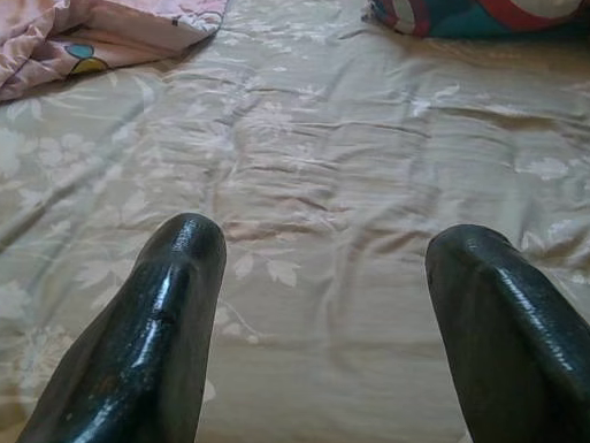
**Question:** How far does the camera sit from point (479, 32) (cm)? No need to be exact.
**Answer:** around 92 centimeters

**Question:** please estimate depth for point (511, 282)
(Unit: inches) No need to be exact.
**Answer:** around 3 inches

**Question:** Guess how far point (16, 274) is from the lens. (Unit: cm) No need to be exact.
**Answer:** around 45 centimeters

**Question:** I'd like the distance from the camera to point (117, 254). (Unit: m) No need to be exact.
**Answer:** around 0.48 meters

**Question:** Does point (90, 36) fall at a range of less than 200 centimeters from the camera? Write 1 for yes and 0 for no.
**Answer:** 1

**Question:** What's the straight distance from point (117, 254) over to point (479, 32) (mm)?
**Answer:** around 823 millimeters

